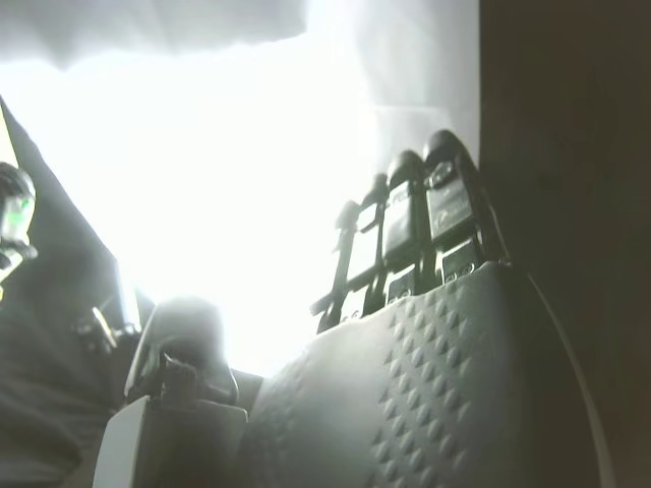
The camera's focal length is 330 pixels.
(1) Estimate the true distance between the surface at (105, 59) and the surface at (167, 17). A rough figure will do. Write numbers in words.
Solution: eleven centimetres
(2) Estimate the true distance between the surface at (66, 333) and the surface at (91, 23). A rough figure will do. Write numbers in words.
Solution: eighty-four centimetres
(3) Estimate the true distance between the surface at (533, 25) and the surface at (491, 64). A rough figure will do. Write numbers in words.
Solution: three centimetres
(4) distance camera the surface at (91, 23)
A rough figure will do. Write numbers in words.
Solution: thirty-six centimetres
